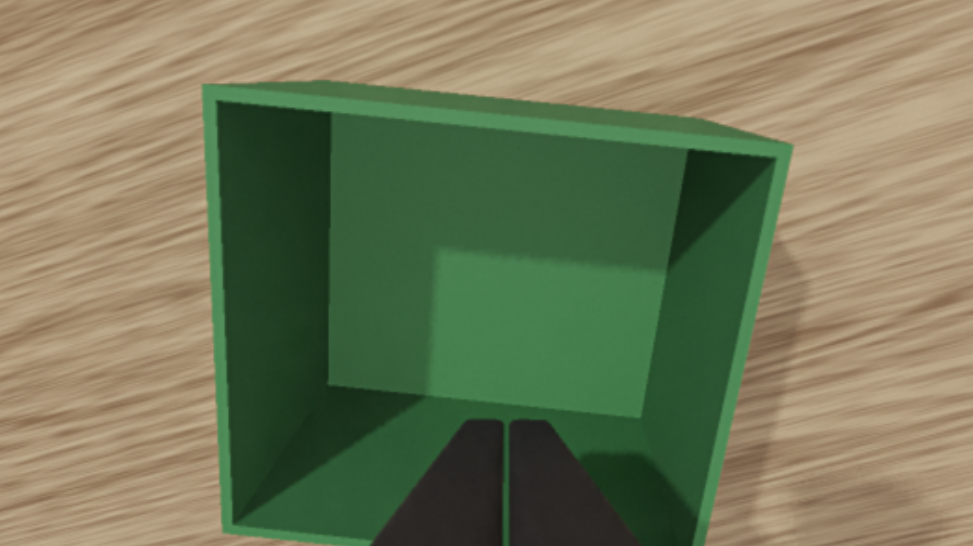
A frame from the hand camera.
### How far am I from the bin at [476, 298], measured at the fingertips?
My estimate: 0.079 metres.

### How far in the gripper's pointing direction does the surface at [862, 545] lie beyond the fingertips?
0.076 metres.

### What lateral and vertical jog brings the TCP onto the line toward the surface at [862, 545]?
The offset is 0.119 metres right and 0.089 metres down.

